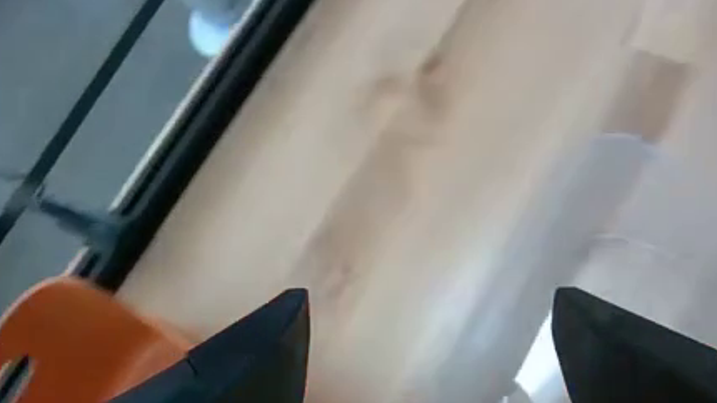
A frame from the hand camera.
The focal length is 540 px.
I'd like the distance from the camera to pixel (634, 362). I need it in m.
Approx. 0.075 m

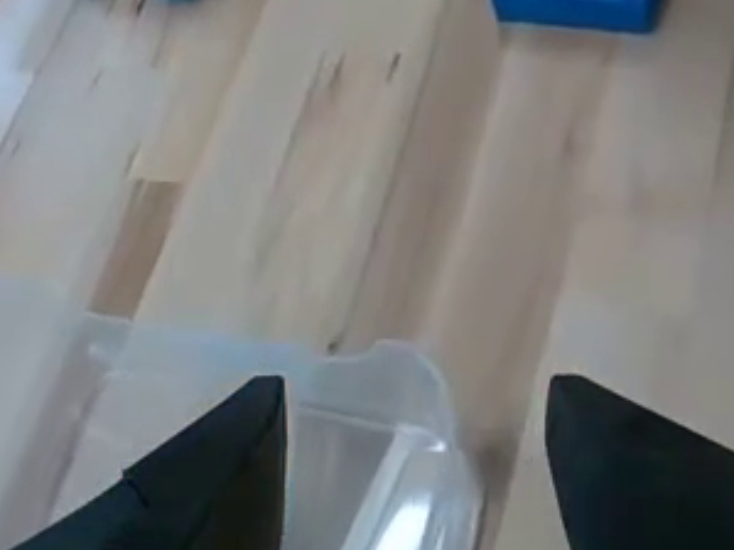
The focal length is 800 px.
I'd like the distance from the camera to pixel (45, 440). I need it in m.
Approx. 0.333 m

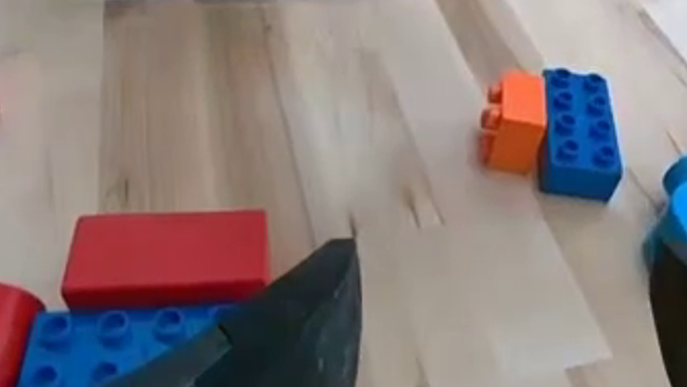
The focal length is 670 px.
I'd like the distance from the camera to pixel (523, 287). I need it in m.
Approx. 0.256 m

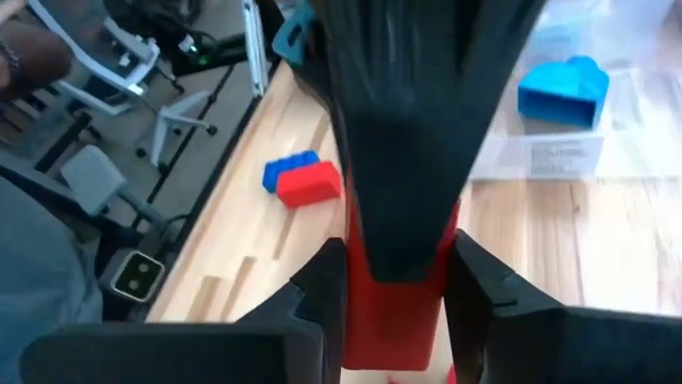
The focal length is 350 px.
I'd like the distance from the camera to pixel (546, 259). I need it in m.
Approx. 0.250 m

